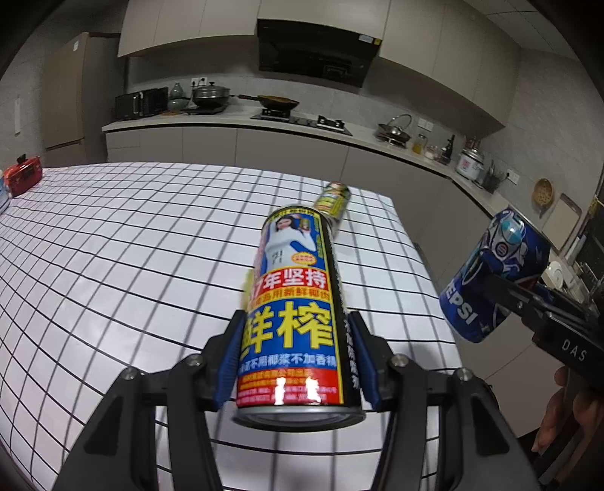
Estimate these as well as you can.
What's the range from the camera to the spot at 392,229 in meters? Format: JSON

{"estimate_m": 0.40}

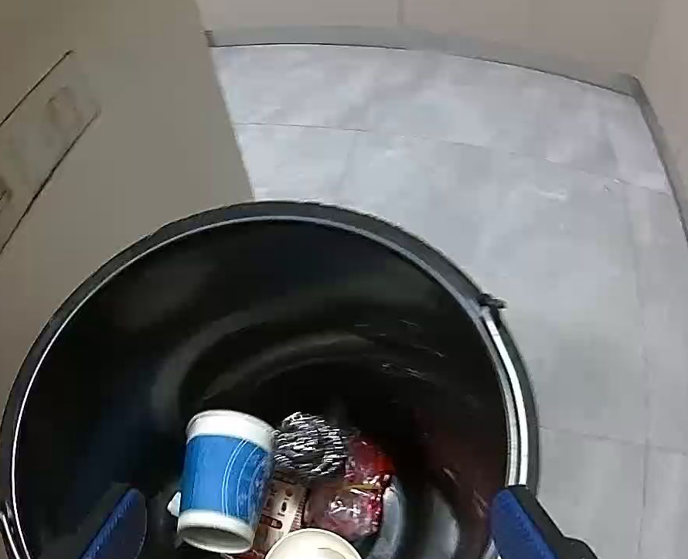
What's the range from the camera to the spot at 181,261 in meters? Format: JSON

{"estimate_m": 0.26}

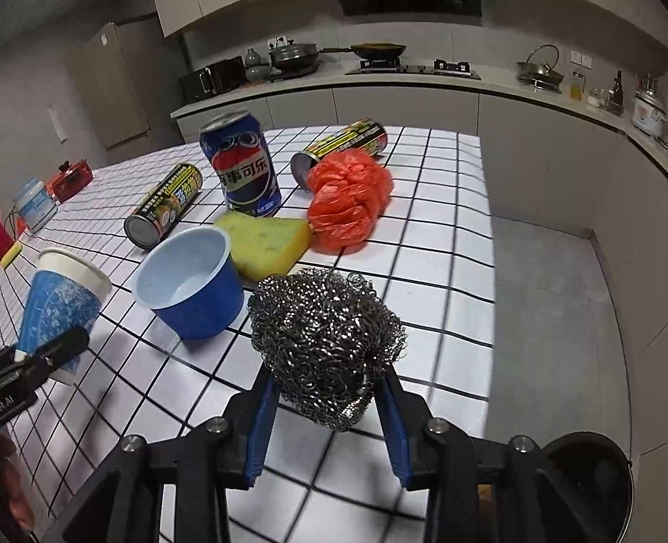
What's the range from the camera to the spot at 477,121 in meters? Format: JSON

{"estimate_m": 1.24}

